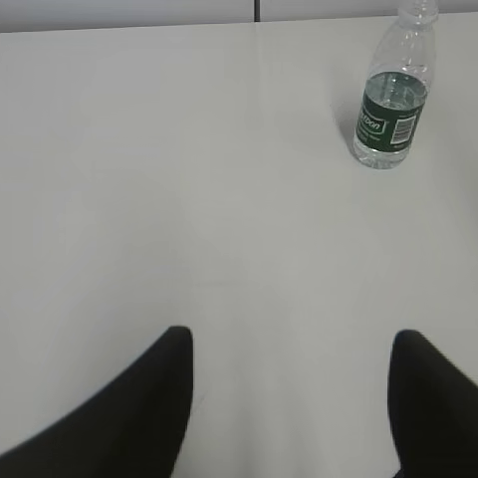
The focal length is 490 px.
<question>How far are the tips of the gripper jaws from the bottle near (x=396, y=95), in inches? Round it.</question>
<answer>14 in.</answer>
